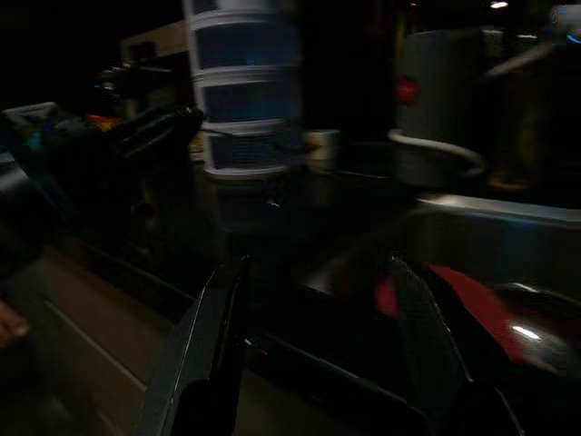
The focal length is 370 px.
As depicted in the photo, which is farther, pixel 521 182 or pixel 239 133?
pixel 239 133

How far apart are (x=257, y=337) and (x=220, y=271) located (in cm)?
18.7

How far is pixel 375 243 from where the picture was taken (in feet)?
1.623

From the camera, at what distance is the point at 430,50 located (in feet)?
1.740

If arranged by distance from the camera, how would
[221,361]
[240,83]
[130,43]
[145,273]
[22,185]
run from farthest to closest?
[130,43]
[240,83]
[145,273]
[22,185]
[221,361]

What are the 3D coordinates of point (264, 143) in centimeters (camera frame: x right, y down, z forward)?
(-5.2, -14.1, 74.8)

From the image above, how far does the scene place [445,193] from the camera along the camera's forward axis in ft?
1.957

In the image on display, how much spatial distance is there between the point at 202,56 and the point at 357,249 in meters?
0.511

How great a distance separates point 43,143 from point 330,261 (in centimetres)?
31.0

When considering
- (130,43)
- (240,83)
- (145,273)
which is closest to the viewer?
(145,273)

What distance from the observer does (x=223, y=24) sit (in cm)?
68.2

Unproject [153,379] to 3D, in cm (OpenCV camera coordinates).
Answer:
(-2.5, 3.0, 6.7)

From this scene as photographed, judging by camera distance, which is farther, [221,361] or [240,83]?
[240,83]

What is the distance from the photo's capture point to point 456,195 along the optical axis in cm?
58.6

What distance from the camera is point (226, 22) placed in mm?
674

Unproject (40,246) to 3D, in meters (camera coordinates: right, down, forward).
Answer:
(-0.157, 0.021, 0.230)

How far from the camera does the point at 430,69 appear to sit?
0.539 meters

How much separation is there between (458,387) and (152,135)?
0.241 m

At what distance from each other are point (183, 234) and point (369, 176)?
0.376 m

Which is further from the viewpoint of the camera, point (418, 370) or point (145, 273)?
point (145, 273)

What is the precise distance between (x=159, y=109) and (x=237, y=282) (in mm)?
208

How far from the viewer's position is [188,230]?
1.611 feet

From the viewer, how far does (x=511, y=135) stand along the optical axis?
0.529 m
